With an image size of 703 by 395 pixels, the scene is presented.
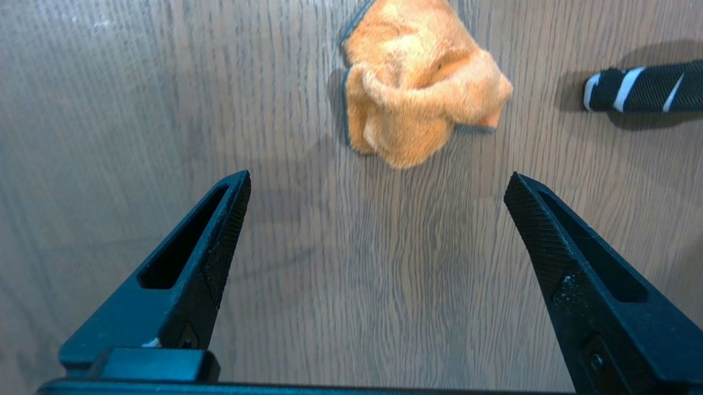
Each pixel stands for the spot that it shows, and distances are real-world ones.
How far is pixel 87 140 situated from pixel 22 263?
0.120 meters

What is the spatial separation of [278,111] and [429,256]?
0.656 ft

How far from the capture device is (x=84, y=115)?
10.42 inches

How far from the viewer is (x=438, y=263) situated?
355mm

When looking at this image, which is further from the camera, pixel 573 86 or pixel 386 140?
pixel 573 86

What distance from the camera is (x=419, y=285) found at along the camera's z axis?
35.8 centimetres

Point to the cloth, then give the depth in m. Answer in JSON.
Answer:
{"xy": [417, 82], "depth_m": 0.261}

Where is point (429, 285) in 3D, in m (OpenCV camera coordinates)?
(0.083, 0.088, 0.361)

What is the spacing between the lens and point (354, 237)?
330 millimetres

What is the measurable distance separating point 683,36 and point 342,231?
1.271 feet

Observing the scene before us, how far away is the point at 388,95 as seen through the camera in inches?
9.22

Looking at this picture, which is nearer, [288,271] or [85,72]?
[85,72]

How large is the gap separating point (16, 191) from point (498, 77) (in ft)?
1.279

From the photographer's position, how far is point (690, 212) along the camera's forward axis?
40.4cm

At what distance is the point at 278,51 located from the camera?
0.276 metres

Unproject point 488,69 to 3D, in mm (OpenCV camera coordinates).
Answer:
(109, -101, 270)

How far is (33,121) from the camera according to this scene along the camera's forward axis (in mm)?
260

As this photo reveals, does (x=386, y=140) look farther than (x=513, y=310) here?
No
